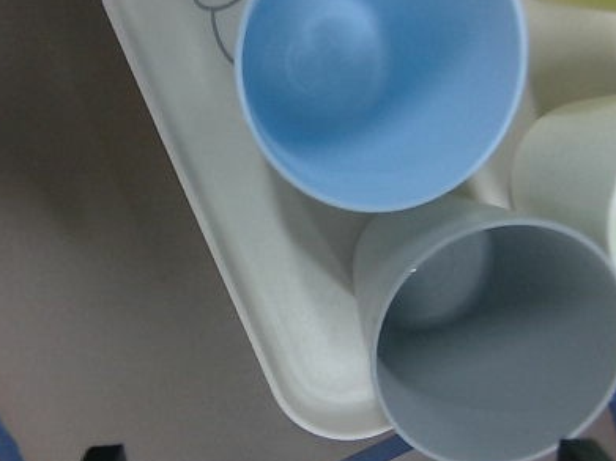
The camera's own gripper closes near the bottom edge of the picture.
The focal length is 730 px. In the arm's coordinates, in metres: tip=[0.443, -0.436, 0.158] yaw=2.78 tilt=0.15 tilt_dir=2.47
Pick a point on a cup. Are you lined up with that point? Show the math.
Cup: at (380, 49)
Where the gripper would land: (270, 301)
Offset right in the image ≈ 0.036 m
Offset up in the image ≈ 0.093 m
Image right, in the arm's axes = (cos(yaw), sin(yaw)) = (cos(2.78), sin(2.78)) = (-0.935, 0.354)
Image up, in the arm's axes = (-sin(yaw), cos(yaw)) = (-0.354, -0.935)
Move = offset right × image right + offset up × image up = 0.036 × (-0.935, 0.354) + 0.093 × (-0.354, -0.935) = (-0.067, -0.074) m
New position = tip + move = (0.443, -0.436) + (-0.067, -0.074) = (0.376, -0.510) m
Distance to move = √((-0.067)² + (-0.074)²) = 0.100 m
Lined up (within 0.02 m)? 0.100 ≥ 0.02, so no
